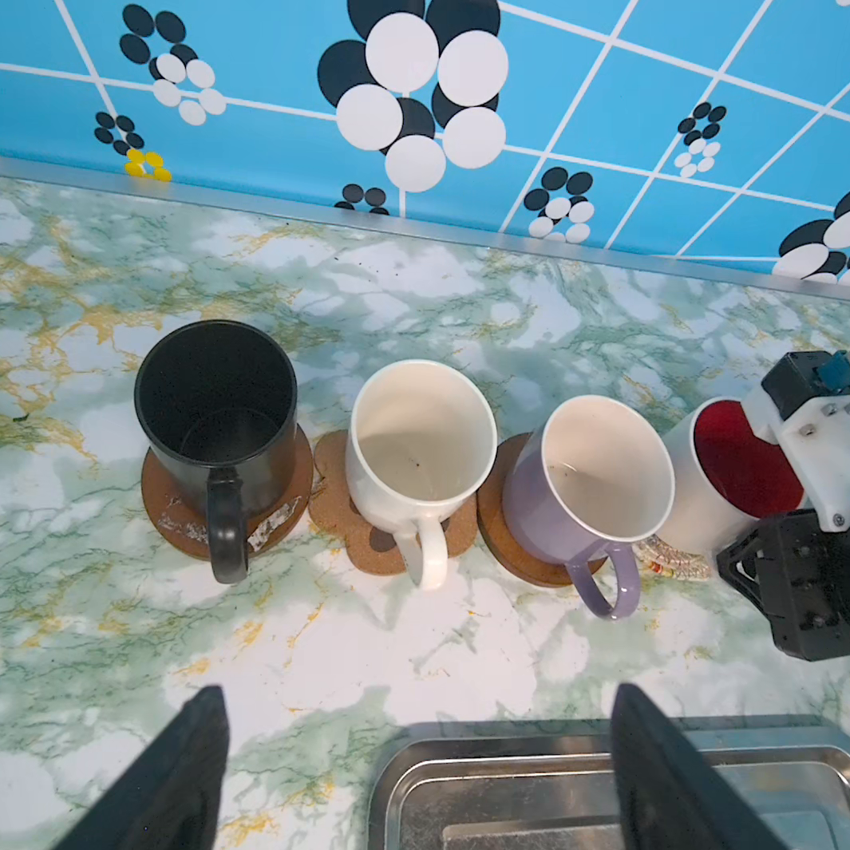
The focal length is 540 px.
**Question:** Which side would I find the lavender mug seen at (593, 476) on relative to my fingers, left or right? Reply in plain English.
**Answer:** With respect to the fingers, the lavender mug seen at (593, 476) is located on the right.

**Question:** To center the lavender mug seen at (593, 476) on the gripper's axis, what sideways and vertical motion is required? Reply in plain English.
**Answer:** To line the gripper up with the lavender mug seen at (593, 476) in its own frame, it should move 13.3 cm to the right and 12.6 cm down.

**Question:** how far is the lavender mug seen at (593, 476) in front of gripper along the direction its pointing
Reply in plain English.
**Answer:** The remaining forward travel before the fingers are even with the lavender mug seen at (593, 476) is 26.1 cm.

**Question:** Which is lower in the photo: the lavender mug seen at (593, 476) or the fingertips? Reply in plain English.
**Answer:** The fingertips are lower in the photo.

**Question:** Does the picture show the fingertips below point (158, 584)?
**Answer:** Yes.

